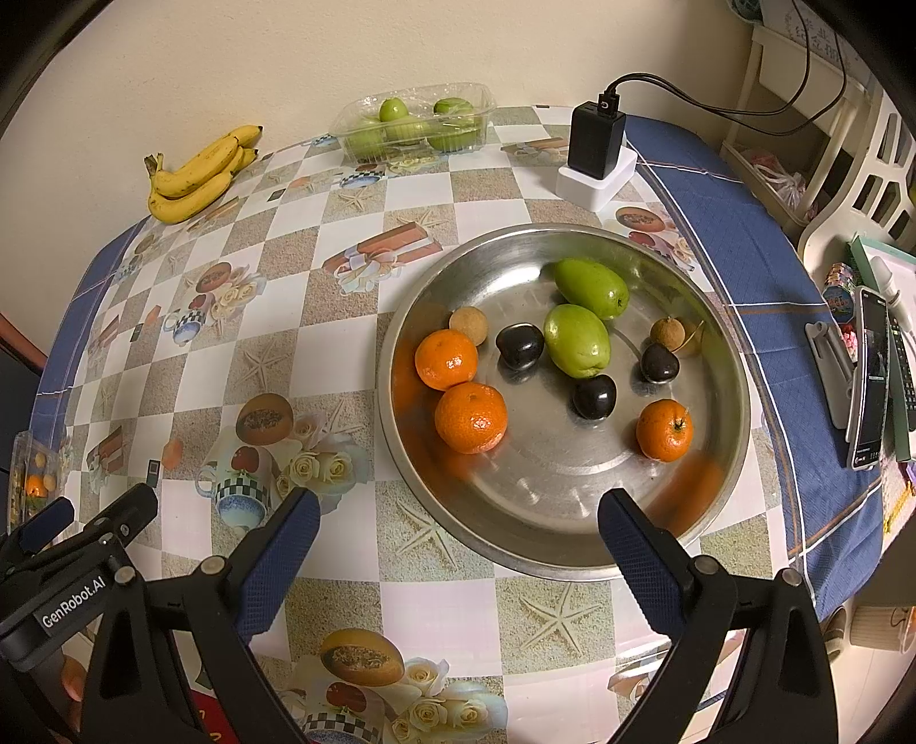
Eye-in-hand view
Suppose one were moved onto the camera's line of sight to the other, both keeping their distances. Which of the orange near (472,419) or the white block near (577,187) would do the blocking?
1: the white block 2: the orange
2
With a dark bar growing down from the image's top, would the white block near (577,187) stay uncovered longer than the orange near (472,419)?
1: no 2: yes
1
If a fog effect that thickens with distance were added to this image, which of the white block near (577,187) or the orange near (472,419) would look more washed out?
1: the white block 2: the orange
1
